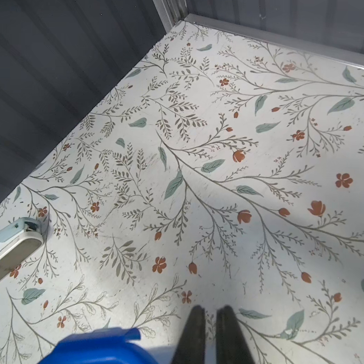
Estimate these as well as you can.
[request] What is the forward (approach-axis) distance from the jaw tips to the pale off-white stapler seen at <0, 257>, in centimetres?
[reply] 15.6cm
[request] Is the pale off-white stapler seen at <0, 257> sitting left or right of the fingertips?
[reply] left
